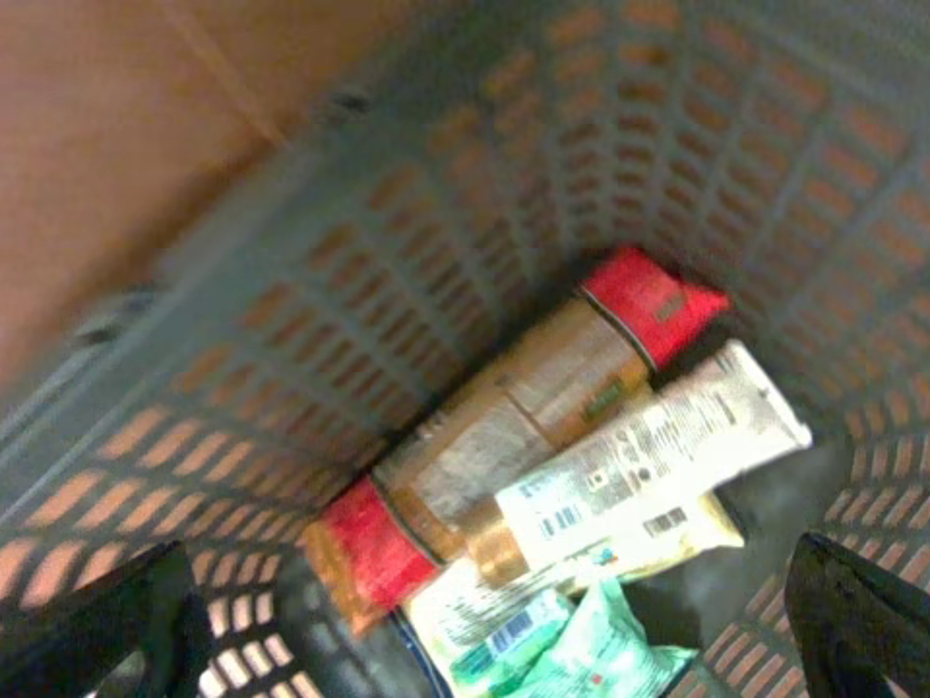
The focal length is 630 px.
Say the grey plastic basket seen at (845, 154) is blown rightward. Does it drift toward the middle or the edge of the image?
the edge

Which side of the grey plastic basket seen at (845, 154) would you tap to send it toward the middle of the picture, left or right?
right

